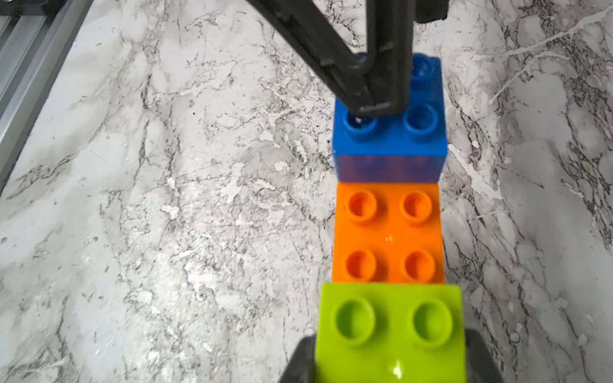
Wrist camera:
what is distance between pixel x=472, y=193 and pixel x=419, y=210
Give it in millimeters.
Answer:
151 mm
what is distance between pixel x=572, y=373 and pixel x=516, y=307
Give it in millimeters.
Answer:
39 mm
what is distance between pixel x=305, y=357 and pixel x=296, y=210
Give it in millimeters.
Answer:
172 mm
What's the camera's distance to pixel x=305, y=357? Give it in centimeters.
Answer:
9.1 cm
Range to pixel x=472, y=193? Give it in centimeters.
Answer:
24.4 cm
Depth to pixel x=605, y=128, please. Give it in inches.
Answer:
9.6 in
